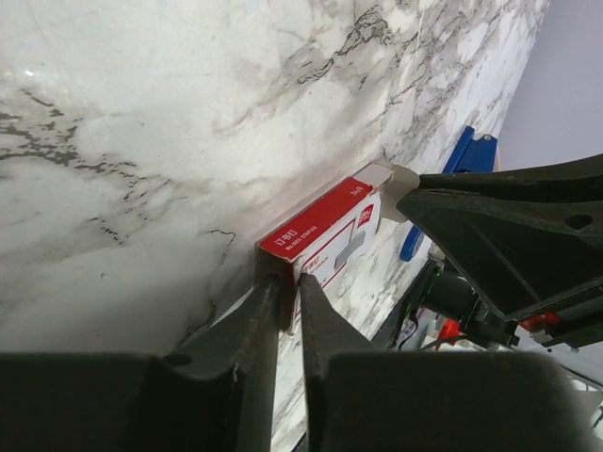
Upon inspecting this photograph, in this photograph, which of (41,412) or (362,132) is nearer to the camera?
(41,412)

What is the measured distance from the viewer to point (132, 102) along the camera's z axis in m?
0.08

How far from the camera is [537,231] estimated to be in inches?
6.99

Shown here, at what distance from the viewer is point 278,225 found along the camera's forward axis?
15.1 cm

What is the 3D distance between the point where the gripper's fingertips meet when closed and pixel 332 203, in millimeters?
38

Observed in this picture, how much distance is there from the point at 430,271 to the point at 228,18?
0.54 m

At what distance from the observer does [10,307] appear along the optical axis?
0.247ft

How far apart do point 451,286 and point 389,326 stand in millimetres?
137

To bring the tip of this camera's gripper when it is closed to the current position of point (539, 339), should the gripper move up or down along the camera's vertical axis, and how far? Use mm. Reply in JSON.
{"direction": "down", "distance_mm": 34}

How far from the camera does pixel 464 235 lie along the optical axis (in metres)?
0.20

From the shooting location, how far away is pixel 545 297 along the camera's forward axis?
0.18 metres

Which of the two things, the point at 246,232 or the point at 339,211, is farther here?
the point at 339,211

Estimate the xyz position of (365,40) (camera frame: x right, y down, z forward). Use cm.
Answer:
(2.4, -6.8, 15.1)

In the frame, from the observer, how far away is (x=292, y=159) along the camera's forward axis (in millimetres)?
141

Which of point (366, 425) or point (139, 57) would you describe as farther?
point (139, 57)

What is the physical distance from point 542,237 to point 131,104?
17.3cm

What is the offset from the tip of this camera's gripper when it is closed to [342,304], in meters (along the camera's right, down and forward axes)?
(0.032, 0.032, 0.125)

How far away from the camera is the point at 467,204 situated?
0.19 meters

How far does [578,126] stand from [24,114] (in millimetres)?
797

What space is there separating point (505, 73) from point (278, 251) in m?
0.49

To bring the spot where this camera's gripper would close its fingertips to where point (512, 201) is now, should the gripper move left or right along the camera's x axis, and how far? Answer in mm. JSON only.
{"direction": "right", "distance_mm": 98}

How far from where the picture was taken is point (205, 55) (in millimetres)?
91

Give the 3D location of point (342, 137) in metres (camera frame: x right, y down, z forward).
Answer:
(0.017, -0.036, 0.168)

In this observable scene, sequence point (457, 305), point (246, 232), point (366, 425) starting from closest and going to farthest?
point (366, 425) < point (246, 232) < point (457, 305)

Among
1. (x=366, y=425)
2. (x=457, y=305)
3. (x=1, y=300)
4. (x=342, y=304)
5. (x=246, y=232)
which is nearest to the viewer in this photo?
(x=366, y=425)

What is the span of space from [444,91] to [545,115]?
1.712 feet

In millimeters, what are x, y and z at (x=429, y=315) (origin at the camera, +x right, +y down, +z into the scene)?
(209, 147, 661)
